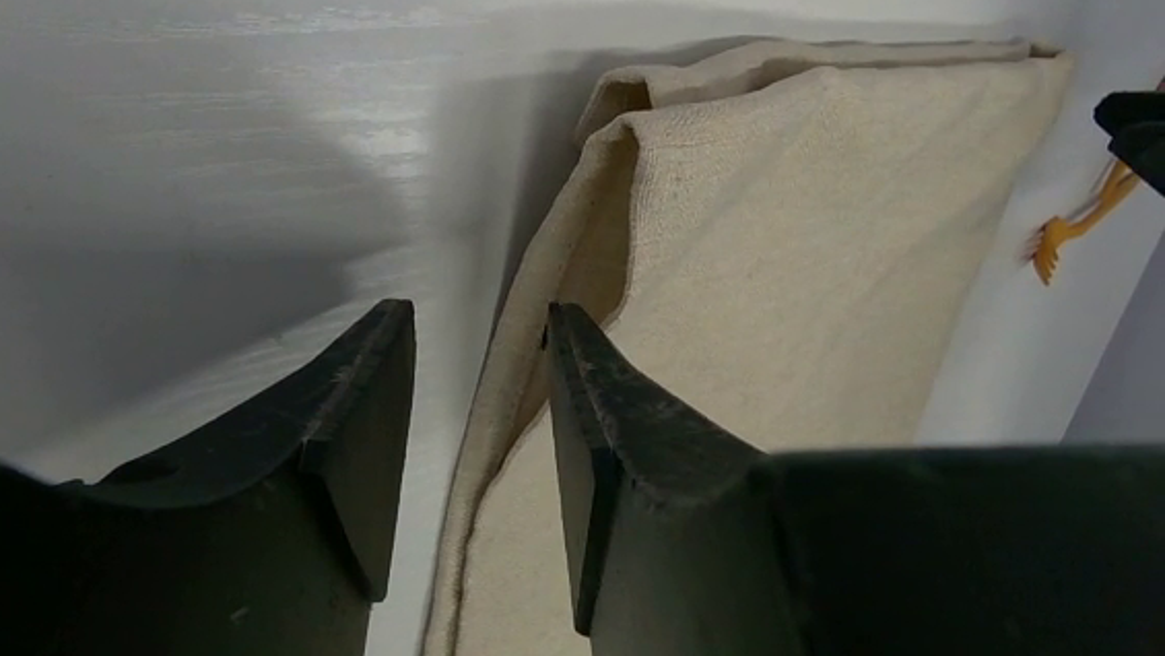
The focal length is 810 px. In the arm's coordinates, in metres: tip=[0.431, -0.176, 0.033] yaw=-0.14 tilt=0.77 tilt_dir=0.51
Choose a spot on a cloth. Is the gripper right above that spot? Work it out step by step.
Cloth: at (774, 219)
Where the gripper would land: (422, 272)
Gap right in the picture ~ 0.109 m
Gap up in the picture ~ -0.017 m, ignoring height (the point only appears above the landing spot because of the viewpoint)
Picture right, in the arm's axes = (cos(yaw), sin(yaw)) = (cos(-0.14), sin(-0.14)) = (0.990, -0.140)
Picture up, in the arm's axes = (-sin(yaw), cos(yaw)) = (0.140, 0.990)
Move = gap right * picture right + gap up * picture up = 0.109 * (0.990, -0.140) + (-0.017) * (0.140, 0.990) = (0.106, -0.032) m
Target = tip + move = (0.431, -0.176) + (0.106, -0.032) = (0.537, -0.208) m
Length of the move = sqrt(0.106**2 + (-0.032)**2) = 0.111 m
Lined up (within 0.02 m)? 0.111 >= 0.02, so no
